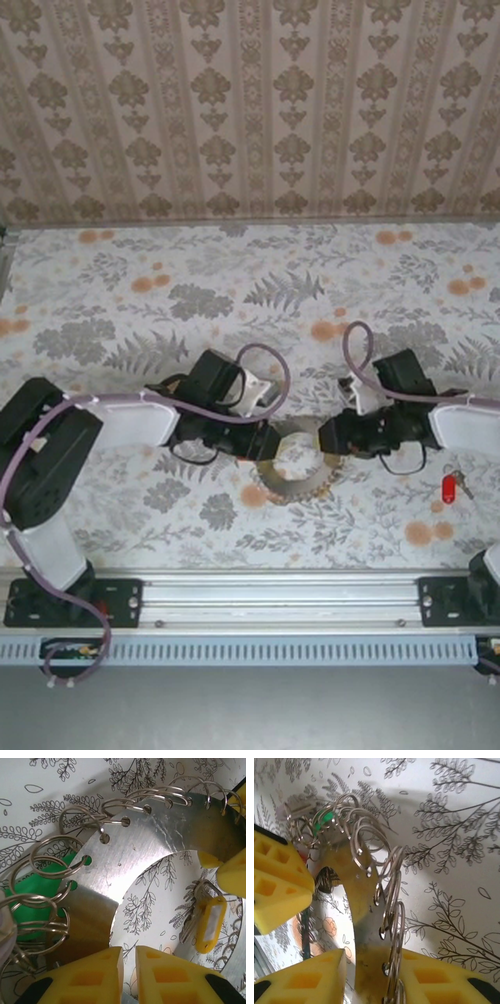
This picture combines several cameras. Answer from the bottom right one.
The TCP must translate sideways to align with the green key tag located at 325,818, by 27mm left.
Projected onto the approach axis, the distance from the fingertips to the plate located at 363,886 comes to 10mm.
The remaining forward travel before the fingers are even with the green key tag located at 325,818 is 68mm.
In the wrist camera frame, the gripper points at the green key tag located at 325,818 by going up.
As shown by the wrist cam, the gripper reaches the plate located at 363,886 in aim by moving up.
